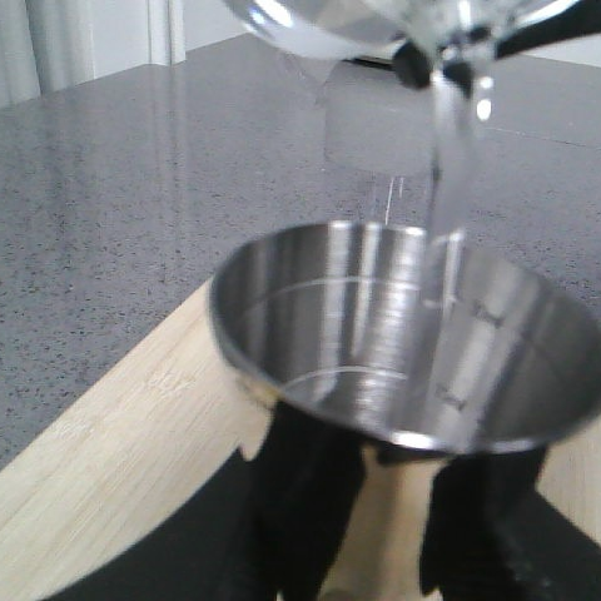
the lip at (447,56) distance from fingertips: 7 cm.
